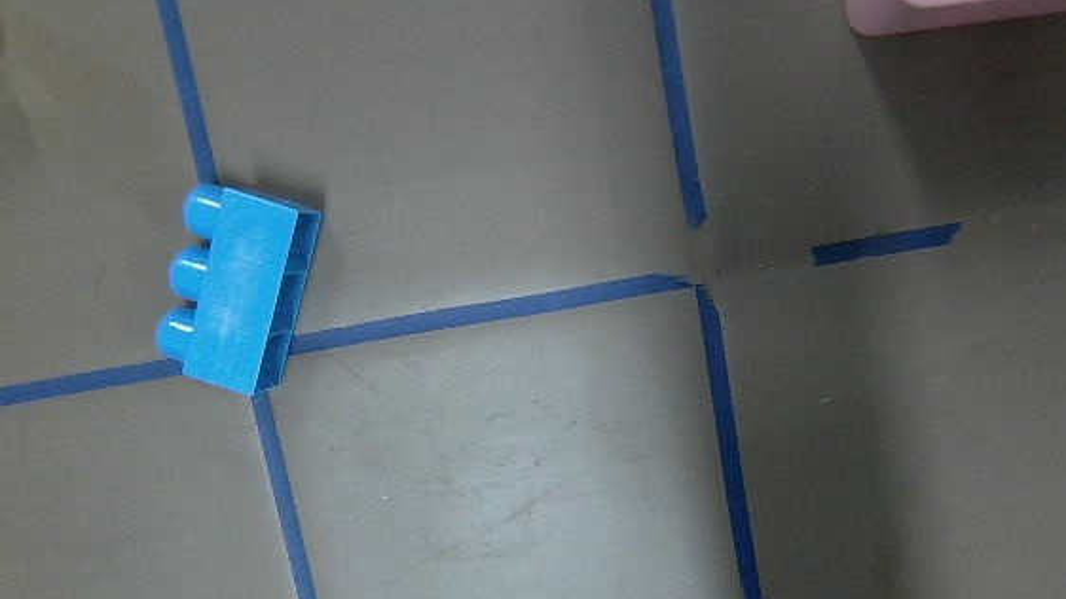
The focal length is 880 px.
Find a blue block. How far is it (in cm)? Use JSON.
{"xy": [247, 279], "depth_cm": 42.0}
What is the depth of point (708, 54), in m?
0.427
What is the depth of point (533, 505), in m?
0.469
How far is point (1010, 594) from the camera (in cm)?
46.8
